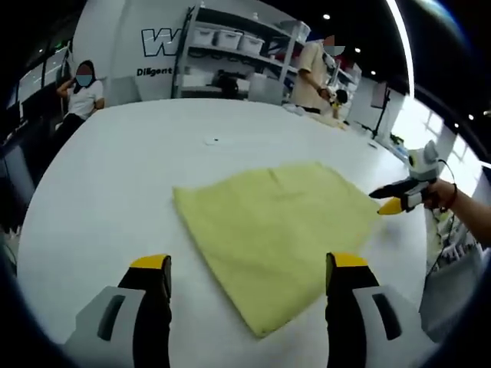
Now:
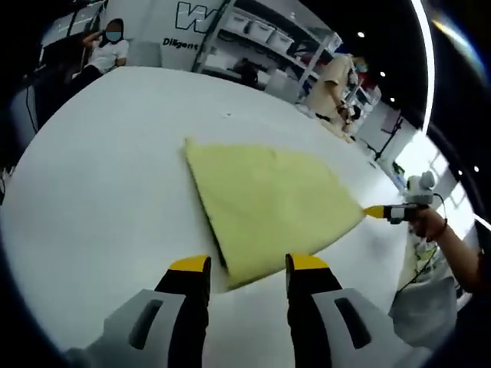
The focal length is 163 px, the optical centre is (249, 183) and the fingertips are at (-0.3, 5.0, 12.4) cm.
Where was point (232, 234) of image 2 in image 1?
[246, 292]
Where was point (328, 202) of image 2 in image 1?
[339, 210]
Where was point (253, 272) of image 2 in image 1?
[276, 321]
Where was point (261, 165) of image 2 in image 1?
[261, 194]
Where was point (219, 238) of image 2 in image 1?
[237, 304]
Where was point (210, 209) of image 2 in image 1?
[221, 274]
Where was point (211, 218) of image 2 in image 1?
[225, 285]
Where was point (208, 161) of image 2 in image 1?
[204, 210]
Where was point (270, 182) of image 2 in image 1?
[274, 211]
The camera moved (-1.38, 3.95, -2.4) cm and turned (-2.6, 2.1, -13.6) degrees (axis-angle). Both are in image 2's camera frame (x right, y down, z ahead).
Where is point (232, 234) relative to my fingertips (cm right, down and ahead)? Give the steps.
In image 1: (246, 292)
Lens distortion: too large to triangulate
Depth by eye ~ 15.9 cm
Right of the camera ~ -1.8 cm
Down from the camera ~ 5.2 cm
From the fingertips = (right, down, depth) - fingertips = (-1.8, 5.2, 15.9) - (-0.3, 5.0, 12.4) = (-1.5, 0.2, 3.5) cm
Between the fingers? no
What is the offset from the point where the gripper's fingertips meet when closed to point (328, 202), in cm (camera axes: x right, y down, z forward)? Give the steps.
In image 1: (339, 210)
Lens distortion: too large to triangulate
Depth by eye ~ 29.4 cm
Right of the camera ~ 15.6 cm
Down from the camera ~ 3.6 cm
From the fingertips = (right, down, depth) - fingertips = (15.6, 3.6, 29.4) - (-0.3, 5.0, 12.4) = (15.9, -1.4, 17.0) cm
Between the fingers? no
